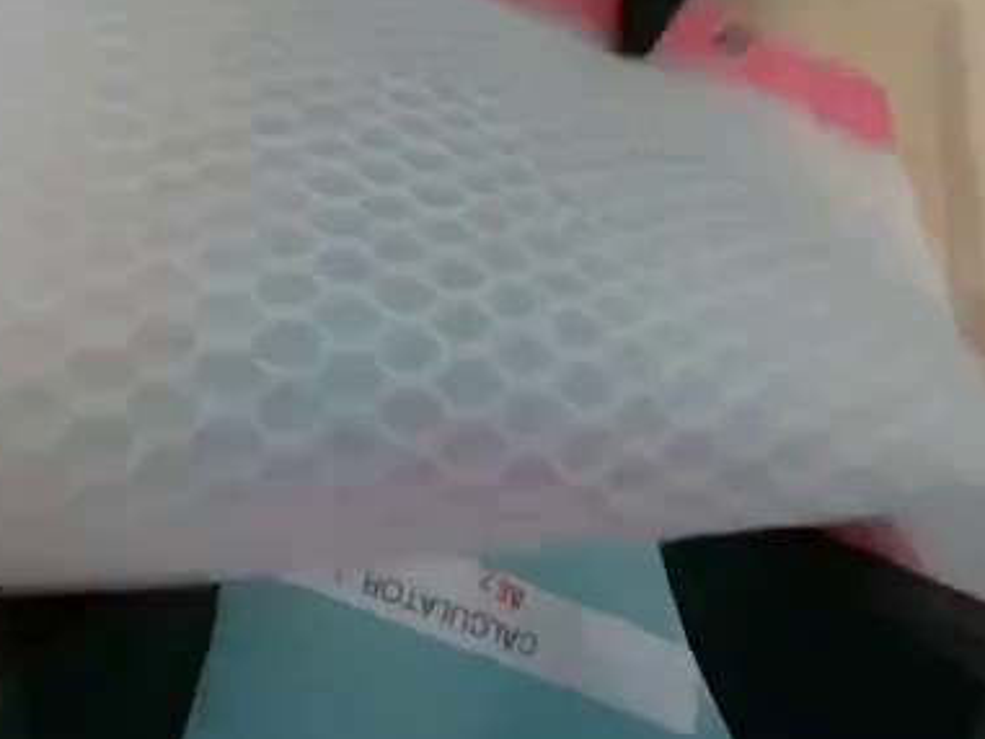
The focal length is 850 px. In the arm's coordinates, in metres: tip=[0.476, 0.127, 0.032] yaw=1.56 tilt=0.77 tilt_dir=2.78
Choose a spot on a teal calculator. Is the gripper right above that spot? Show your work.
Teal calculator: pixel (438, 657)
Going straight down, the gripper lands at: (353, 554)
Error right in the image ≈ 0.017 m
Error up in the image ≈ -0.017 m
Image right, in the arm's axes = (cos(yaw), sin(yaw)) = (cos(1.56), sin(1.56)) = (0.011, 1.000)
Image up, in the arm's axes = (-sin(yaw), cos(yaw)) = (-1.000, 0.011)
Move = error right · image right + error up · image up = 0.017 · (0.011, 1.000) + (-0.017) · (-1.000, 0.011) = (0.017, 0.017) m
Goal = tip + move = (0.476, 0.127) + (0.017, 0.017) = (0.493, 0.144) m
Length of the move = √(0.017² + 0.017²) = 0.024 m
Lined up (within 0.02 m)? 0.024 ≥ 0.02, so no
